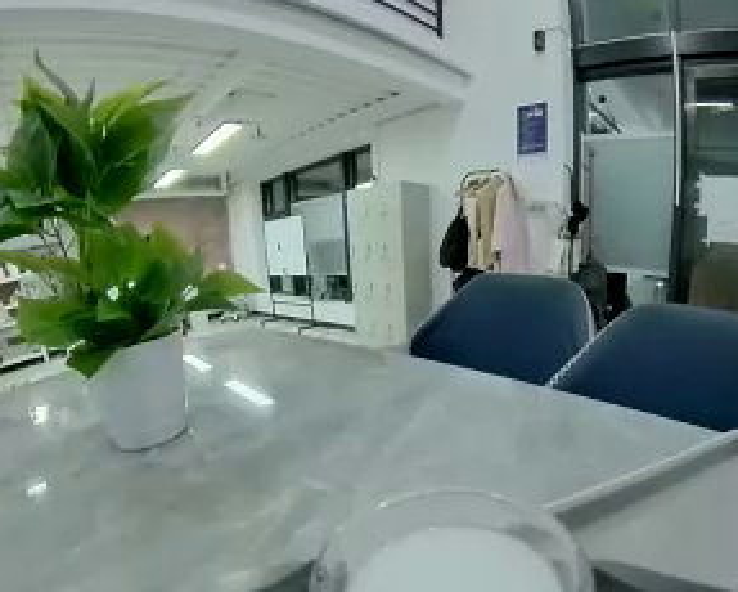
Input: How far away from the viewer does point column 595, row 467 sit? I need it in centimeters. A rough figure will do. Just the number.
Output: 23
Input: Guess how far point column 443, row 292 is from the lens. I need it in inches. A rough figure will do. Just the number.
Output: 168
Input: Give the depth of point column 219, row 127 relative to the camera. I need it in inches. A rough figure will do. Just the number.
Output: 162
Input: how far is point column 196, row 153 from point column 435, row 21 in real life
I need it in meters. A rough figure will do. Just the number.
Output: 3.14
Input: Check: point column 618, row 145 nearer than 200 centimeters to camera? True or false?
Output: false
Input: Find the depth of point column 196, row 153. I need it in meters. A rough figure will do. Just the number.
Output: 4.84
